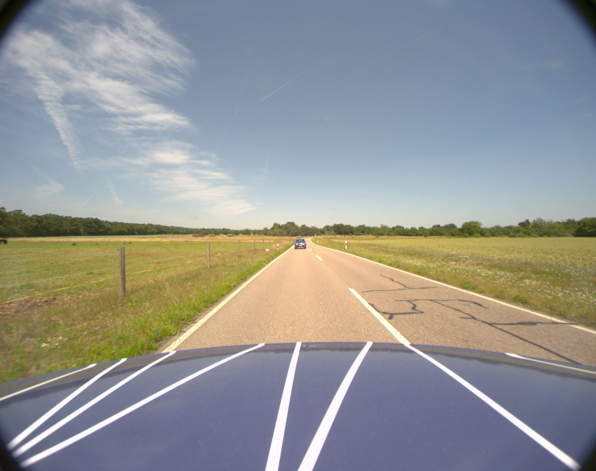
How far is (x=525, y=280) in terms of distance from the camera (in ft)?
26.5

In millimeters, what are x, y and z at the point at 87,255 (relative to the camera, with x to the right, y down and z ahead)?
(-18589, 1566, 18423)

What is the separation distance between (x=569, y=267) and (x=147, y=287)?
717 inches

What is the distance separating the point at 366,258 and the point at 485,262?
24.5 feet

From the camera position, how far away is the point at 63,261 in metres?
14.4

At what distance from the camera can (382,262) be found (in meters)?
12.6

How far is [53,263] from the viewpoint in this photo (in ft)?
44.6

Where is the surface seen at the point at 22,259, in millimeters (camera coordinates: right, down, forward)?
(-21700, 1706, 16412)

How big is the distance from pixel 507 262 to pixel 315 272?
12.4 meters

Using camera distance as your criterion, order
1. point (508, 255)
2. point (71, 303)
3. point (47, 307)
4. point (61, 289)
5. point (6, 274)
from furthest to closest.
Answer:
point (508, 255), point (6, 274), point (61, 289), point (71, 303), point (47, 307)

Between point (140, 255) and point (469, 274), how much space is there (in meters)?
22.2

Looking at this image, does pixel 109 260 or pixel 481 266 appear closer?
pixel 481 266

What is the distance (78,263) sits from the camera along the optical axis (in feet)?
45.0

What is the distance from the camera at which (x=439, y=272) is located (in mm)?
9356

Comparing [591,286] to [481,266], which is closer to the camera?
[591,286]

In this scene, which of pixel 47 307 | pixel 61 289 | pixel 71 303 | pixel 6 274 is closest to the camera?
pixel 47 307

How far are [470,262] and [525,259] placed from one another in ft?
8.73

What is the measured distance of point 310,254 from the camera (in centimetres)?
2103

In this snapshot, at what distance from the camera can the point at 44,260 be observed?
51.2 ft

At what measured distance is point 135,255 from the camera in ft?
59.4

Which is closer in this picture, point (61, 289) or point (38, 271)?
point (61, 289)

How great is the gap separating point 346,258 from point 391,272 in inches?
254

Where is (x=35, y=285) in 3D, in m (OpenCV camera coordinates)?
(-9.94, 1.80, 7.89)
